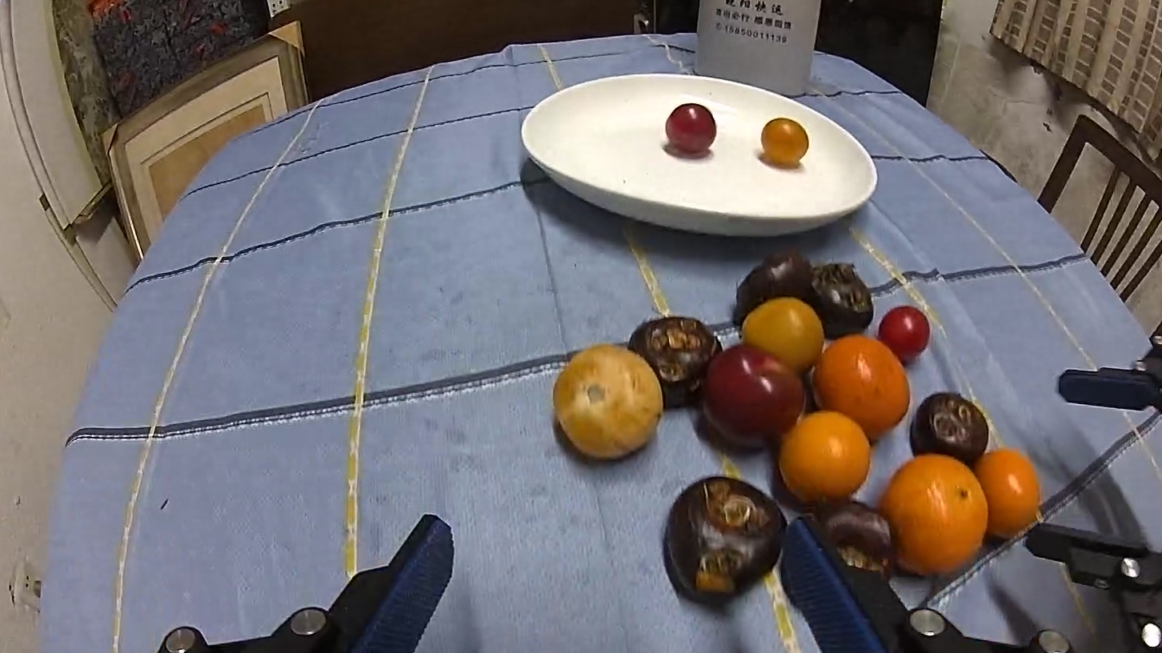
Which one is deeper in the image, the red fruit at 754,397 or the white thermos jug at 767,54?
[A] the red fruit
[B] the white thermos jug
[B]
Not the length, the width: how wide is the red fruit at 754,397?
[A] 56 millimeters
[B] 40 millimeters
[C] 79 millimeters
[B]
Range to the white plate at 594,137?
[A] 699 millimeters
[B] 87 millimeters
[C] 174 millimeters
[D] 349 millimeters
[D]
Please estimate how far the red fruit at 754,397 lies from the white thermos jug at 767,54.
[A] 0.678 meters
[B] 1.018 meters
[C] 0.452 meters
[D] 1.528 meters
[C]
